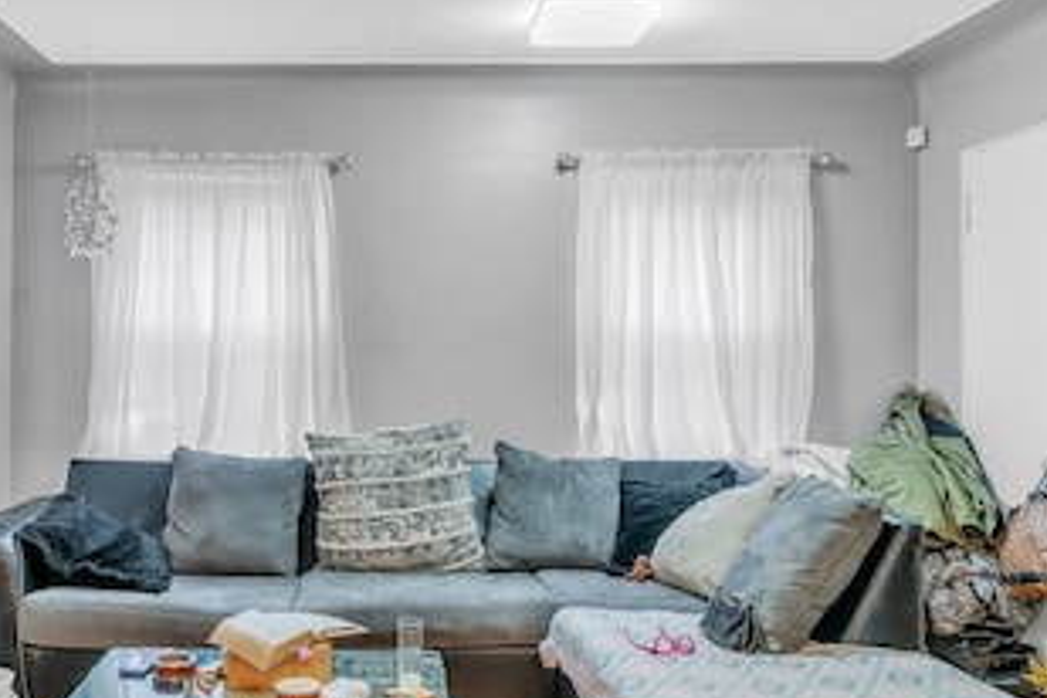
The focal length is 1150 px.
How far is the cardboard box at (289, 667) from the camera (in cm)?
289.6
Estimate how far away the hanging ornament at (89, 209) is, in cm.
438.3
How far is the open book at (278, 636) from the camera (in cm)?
291.9
